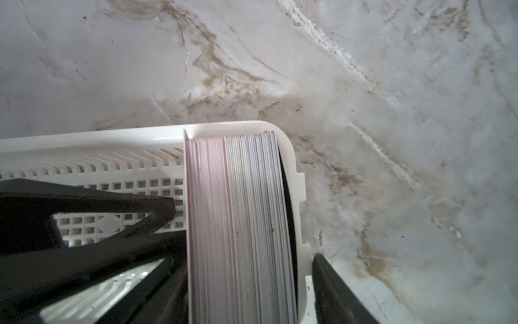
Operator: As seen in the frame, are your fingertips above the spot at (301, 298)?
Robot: Yes
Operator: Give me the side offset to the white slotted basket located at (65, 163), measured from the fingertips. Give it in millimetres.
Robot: Left: 130 millimetres
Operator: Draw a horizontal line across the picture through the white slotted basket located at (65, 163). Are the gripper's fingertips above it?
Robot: No
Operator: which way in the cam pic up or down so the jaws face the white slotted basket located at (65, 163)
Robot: Up
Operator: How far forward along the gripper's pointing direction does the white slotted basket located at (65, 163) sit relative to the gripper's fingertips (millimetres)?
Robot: 46 millimetres
